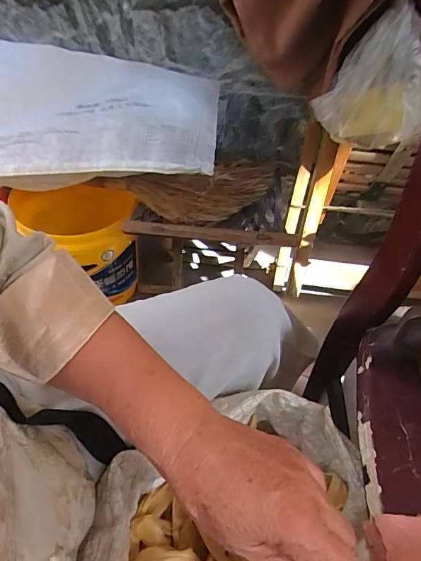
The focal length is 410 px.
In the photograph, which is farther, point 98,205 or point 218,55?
point 98,205

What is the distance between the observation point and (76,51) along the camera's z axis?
85.6 centimetres

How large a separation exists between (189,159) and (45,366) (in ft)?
1.670

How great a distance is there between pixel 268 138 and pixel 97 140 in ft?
1.401

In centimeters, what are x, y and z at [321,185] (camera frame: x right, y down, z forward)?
(21.0, -18.0, 77.5)

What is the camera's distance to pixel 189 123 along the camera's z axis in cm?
74.4

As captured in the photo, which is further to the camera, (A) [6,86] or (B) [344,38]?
(A) [6,86]

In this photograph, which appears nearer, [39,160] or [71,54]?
[39,160]

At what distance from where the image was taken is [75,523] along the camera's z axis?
0.335 m

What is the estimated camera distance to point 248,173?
0.833 metres

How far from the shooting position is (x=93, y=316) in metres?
0.280

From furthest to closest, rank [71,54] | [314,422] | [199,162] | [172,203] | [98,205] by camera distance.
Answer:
1. [98,205]
2. [71,54]
3. [172,203]
4. [199,162]
5. [314,422]

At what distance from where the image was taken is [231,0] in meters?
0.643

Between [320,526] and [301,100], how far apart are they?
2.865 ft

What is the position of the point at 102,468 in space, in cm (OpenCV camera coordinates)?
(-11.1, 19.4, 41.8)

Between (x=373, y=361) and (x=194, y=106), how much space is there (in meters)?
0.579

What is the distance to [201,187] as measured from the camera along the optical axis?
798 millimetres

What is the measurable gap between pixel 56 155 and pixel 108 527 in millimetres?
590

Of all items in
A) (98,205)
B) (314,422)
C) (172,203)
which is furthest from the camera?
(98,205)

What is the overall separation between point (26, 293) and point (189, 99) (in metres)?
0.640

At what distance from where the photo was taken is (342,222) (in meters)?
1.145

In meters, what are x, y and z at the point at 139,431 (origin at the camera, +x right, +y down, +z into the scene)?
(-0.043, 0.091, 0.246)

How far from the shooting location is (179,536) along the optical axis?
466 mm
